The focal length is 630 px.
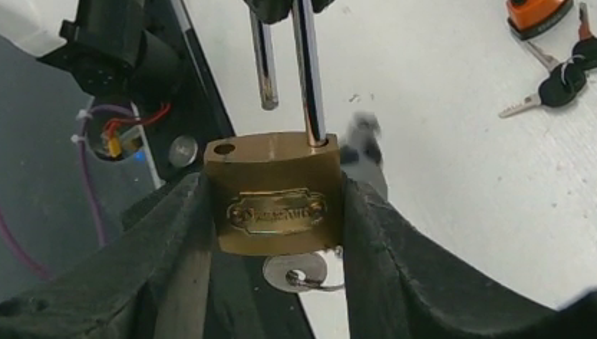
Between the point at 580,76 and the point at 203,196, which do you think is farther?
the point at 580,76

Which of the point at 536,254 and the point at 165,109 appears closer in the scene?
the point at 536,254

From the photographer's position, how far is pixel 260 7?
125mm

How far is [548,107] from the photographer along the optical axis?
431mm

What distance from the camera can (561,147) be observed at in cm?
42.8

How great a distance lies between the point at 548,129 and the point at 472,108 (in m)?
0.056

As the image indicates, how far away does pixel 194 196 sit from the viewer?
0.423ft

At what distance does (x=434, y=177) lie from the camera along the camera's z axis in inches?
18.26

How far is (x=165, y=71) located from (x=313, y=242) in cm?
44.8

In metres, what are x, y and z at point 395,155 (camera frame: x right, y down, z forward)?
(0.074, -0.011, 0.482)

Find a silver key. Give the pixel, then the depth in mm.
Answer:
(302, 275), 157 mm

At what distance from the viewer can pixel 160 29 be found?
0.612 meters

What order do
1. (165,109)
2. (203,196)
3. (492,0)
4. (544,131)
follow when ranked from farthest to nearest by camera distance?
1. (165,109)
2. (492,0)
3. (544,131)
4. (203,196)

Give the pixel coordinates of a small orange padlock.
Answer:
[537, 0]

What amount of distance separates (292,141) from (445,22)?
1.256ft

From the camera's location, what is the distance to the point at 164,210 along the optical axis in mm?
119

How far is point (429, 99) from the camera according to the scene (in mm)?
479

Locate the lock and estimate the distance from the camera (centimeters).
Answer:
(274,196), 13.9 centimeters

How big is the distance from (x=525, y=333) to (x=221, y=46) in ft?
1.851

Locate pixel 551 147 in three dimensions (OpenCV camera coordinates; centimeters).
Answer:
(17.5, -1.6, 43.2)
